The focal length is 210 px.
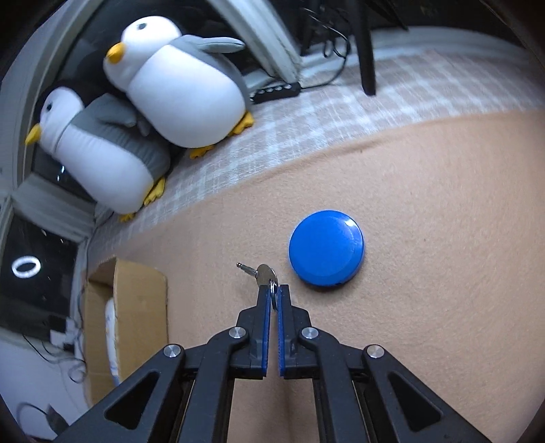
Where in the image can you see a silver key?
(261,273)

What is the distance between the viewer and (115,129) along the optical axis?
20.7cm

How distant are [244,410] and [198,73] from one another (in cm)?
31.7

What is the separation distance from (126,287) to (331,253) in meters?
0.180

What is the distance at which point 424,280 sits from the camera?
104mm

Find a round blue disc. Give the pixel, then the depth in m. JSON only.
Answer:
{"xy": [326, 249], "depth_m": 0.128}

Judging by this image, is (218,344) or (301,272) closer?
(218,344)

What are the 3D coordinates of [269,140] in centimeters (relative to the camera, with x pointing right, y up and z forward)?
(-0.4, 10.3, 20.9)

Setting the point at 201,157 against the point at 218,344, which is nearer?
the point at 218,344

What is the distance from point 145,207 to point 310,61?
34.6 cm

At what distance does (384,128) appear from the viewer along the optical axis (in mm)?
148

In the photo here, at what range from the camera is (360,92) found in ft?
0.571

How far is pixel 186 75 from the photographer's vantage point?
0.513 ft

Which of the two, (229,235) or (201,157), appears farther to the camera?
(201,157)

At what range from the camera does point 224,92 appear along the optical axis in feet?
0.619

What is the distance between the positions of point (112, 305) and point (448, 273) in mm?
370

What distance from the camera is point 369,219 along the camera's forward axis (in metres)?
0.133

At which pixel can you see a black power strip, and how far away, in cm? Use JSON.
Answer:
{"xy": [276, 91], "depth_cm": 22.6}

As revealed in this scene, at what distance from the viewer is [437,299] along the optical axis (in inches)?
3.77

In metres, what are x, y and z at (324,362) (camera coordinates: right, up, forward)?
(0.017, -0.042, 0.061)

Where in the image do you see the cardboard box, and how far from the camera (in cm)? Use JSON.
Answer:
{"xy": [126, 320], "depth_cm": 14.4}
